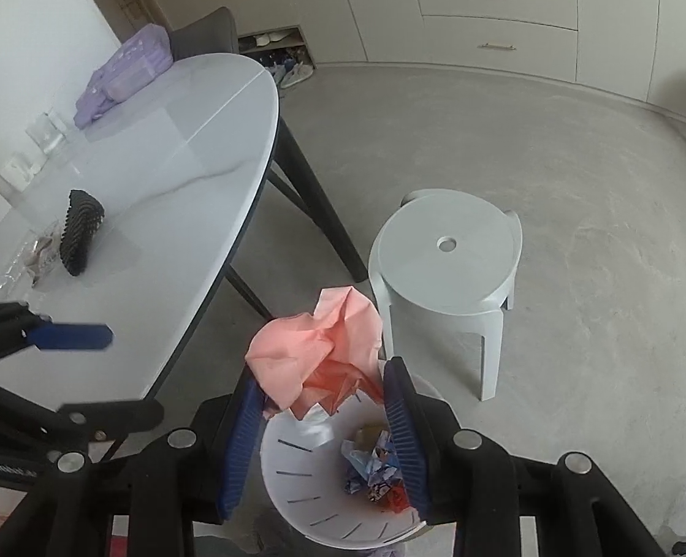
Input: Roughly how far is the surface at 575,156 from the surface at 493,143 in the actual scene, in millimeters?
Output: About 361 millimeters
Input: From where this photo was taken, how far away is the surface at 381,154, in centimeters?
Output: About 154.6 centimeters
